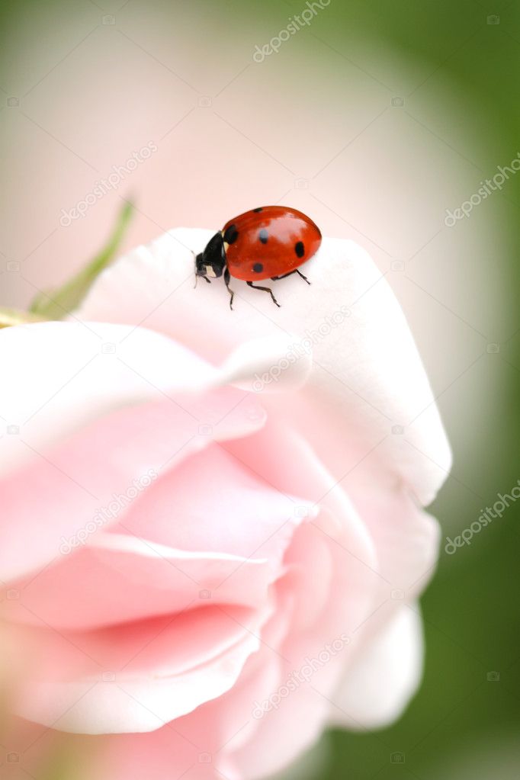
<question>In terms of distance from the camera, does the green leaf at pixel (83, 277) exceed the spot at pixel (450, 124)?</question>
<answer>No</answer>
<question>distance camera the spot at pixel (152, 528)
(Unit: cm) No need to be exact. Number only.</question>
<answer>7</answer>
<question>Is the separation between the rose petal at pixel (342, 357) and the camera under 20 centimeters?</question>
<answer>Yes</answer>
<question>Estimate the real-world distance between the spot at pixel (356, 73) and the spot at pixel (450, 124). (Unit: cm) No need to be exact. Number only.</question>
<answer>1</answer>
